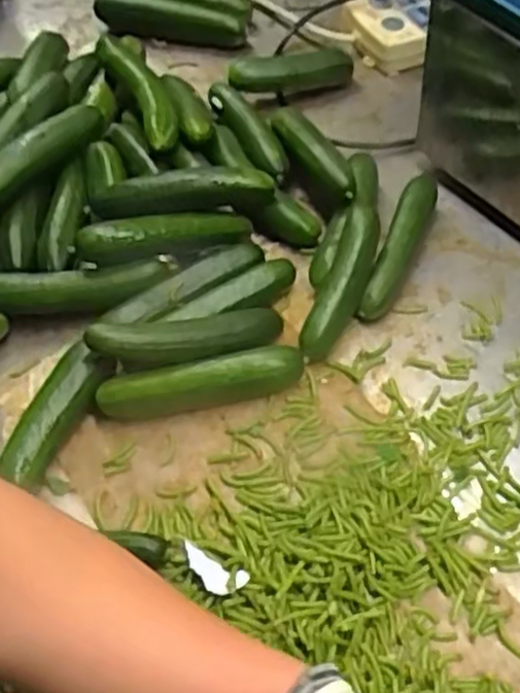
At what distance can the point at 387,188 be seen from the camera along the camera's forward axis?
65.3cm

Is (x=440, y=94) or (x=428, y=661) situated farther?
(x=440, y=94)

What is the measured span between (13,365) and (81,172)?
0.183 meters

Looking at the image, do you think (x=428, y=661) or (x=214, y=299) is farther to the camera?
(x=214, y=299)

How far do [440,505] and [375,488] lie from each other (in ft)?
0.144

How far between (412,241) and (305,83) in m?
0.214

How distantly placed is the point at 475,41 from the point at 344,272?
0.218 m

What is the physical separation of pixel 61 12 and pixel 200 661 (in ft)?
2.358

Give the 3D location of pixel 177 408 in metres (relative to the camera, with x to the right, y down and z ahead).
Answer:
(-0.055, 0.045, 0.511)

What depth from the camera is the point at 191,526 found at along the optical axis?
1.514 ft

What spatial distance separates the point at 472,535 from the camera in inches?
17.08

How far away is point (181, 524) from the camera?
463 mm

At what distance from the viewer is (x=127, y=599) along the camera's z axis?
33.8 cm

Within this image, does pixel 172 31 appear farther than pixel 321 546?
Yes

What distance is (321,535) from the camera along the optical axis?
437 mm

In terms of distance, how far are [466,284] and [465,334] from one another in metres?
0.050

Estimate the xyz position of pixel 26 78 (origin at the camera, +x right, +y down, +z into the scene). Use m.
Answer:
(-0.193, -0.223, 0.682)

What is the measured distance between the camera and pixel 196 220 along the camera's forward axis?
576 mm

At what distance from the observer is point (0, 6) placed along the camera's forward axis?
2.682 feet

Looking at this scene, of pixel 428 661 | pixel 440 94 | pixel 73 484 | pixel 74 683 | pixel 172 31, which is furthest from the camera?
pixel 172 31

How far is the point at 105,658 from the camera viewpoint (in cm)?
32.2

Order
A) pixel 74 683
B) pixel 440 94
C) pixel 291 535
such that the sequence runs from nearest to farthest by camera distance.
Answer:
pixel 74 683 < pixel 291 535 < pixel 440 94

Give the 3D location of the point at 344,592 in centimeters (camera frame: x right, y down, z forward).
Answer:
(4.9, 14.4, 40.4)
